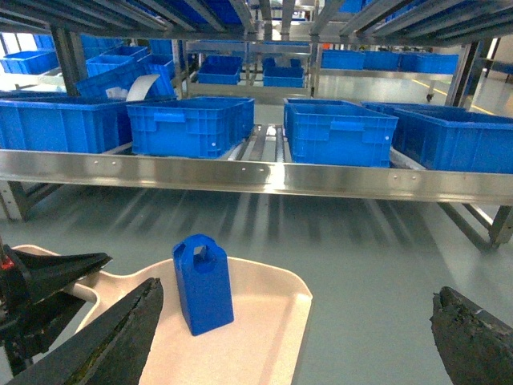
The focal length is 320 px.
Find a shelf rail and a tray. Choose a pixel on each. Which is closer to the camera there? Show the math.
Shelf rail: at (256, 179), depth ≈ 99.6 cm
Tray: at (264, 322), depth ≈ 32.1 cm
Comparison: 32.1 < 99.6
Closer: tray
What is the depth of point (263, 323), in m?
0.32
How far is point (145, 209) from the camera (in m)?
1.33
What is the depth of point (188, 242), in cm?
30.1
